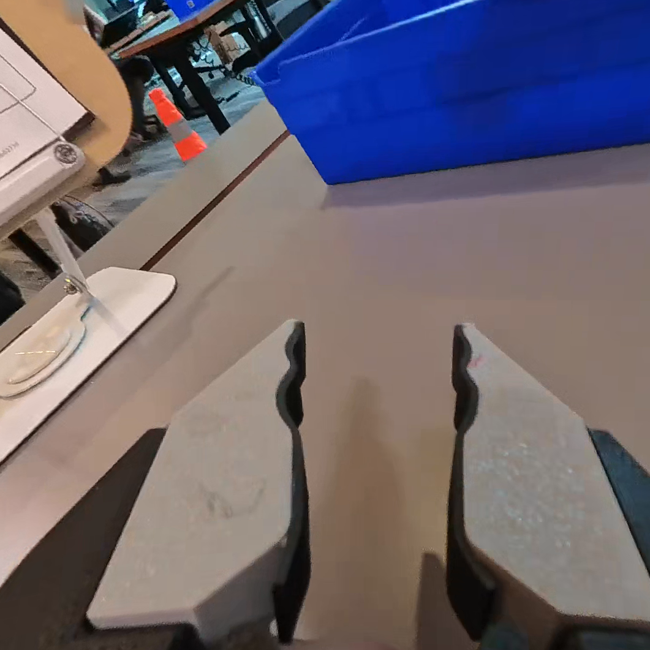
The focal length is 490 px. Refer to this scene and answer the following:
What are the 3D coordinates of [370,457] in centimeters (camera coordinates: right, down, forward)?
(2.3, 6.1, 21.6)

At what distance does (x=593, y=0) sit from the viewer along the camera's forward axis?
0.807ft

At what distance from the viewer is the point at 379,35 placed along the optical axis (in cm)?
31.9

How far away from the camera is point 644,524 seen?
67mm

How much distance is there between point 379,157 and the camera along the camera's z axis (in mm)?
398

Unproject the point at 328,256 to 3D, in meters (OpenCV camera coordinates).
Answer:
(0.007, -0.047, 0.363)

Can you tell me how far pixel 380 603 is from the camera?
0.166m

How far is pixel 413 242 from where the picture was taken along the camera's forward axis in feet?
1.066

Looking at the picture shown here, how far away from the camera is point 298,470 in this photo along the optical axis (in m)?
0.084

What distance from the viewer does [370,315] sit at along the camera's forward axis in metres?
0.289

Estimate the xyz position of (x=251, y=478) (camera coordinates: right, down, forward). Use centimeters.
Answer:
(-1.1, 2.6, 8.2)

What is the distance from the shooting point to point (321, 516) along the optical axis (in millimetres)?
206
